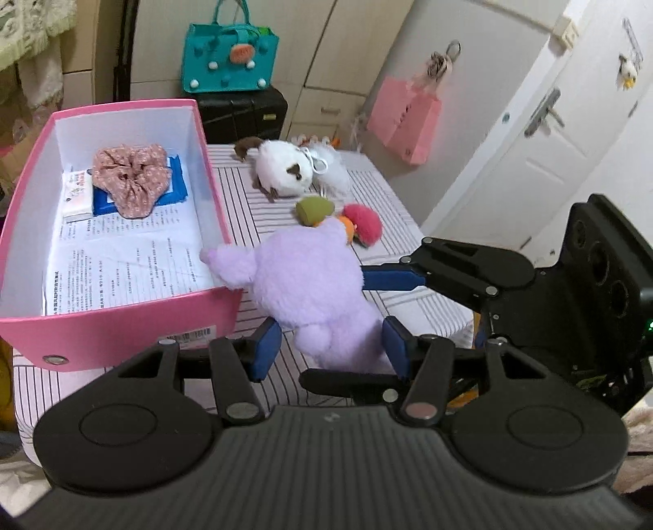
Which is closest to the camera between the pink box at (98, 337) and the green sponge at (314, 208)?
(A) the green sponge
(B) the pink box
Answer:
(B) the pink box
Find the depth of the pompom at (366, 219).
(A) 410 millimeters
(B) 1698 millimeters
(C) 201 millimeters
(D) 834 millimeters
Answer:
(A) 410 millimeters
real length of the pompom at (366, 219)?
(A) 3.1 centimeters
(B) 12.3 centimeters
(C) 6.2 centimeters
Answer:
(C) 6.2 centimeters
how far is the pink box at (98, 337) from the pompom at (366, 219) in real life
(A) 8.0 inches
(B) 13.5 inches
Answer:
(B) 13.5 inches
